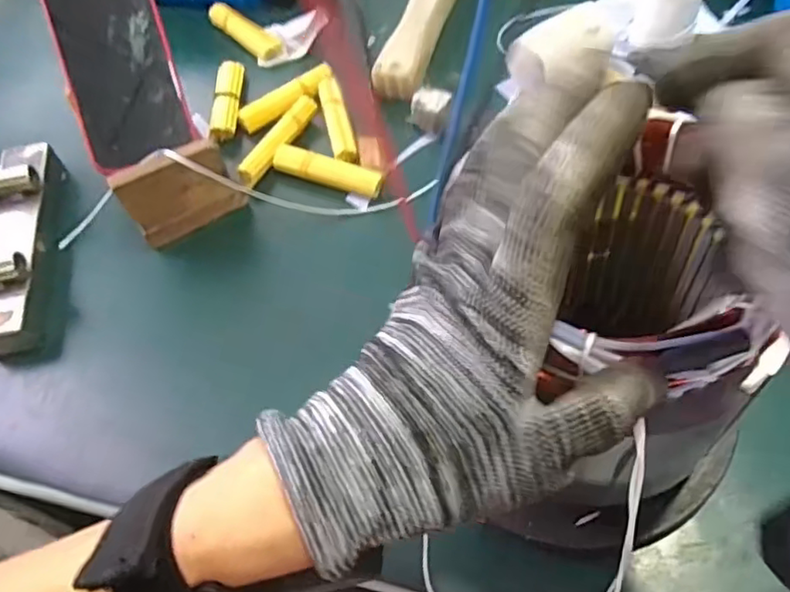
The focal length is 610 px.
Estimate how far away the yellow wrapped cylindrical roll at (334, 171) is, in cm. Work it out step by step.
Edges: (273, 155), (381, 188)
True size ≈ 9.6 cm
Size in pixels = √((381 - 273)² + (188 - 155)²) = 113 px
Depth = focal length · true size / size in pixels = 610 · 9.6 / 113 = 51.8 cm
